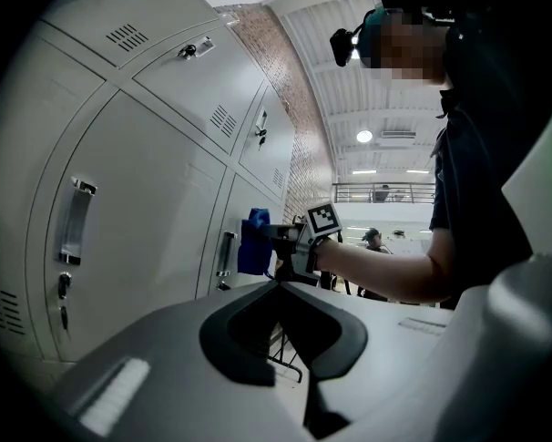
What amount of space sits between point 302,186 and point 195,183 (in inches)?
83.28

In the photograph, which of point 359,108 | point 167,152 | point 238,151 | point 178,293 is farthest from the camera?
point 359,108

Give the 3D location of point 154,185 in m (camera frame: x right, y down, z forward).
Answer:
(-0.193, -0.055, 0.173)

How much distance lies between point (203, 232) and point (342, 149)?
19.208ft

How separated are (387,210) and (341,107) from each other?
3.836 meters

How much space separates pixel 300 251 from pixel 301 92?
3395mm

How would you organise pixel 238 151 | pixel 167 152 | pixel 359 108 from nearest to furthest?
pixel 167 152 < pixel 238 151 < pixel 359 108

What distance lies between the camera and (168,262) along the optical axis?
197mm

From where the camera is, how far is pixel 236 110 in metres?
0.305

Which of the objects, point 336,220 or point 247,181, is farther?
point 247,181

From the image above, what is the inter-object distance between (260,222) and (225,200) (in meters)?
0.097

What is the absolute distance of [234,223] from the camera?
335 millimetres

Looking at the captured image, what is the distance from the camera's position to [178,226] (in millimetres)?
215

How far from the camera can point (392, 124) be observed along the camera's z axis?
320.0cm

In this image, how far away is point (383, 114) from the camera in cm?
305.7

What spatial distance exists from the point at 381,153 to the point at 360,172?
1.149 meters

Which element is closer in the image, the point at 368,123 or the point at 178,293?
the point at 178,293

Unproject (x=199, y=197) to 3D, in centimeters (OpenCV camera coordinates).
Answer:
(-15.0, -4.6, 24.9)

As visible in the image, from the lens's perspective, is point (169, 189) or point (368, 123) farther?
point (368, 123)

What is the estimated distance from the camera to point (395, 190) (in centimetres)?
445.9

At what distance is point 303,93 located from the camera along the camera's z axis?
2.304 m

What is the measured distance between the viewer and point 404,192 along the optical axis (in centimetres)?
416.6

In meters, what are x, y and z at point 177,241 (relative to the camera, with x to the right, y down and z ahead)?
(-0.174, 0.036, 0.212)
